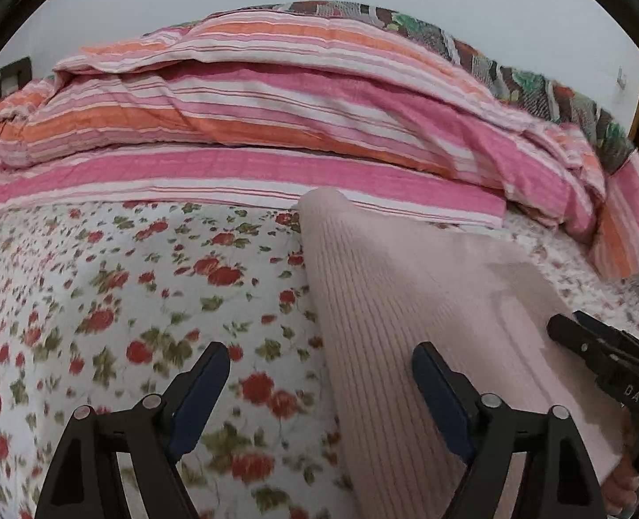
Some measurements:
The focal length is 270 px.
(1) ok so the spot at pixel (x=246, y=198) and the floral bedsheet near (x=127, y=320), which one is further away from the camera in this shot
Solution: the spot at pixel (x=246, y=198)
(2) camera distance: the spot at pixel (x=106, y=407) less than the spot at pixel (x=374, y=109)?
Solution: yes
(3) Check the photo: how much farther is the spot at pixel (x=342, y=156) than the spot at pixel (x=267, y=117)?
Solution: 5.7 centimeters
(4) Tell me how far into the scene the spot at pixel (x=160, y=313) sits, measured from the camera.
Solution: 16.0 centimeters
(5) distance from camera to the spot at pixel (x=506, y=225)?
Solution: 35.6 centimeters
